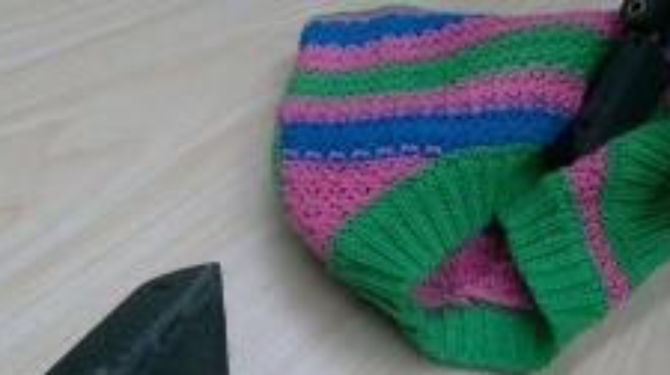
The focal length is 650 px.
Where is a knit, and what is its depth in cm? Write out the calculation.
Location: (495, 248)
Edge pixels: (512, 16), (512, 370)
Apparent size = 370 − 16 = 354 px
Real size ≈ 10.4 cm
Distance = focal length × real size / apparent size = 650 × 10.4 / 354 = 19.1 cm
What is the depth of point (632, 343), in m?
0.189
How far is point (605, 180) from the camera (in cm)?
17.8
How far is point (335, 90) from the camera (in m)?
0.193
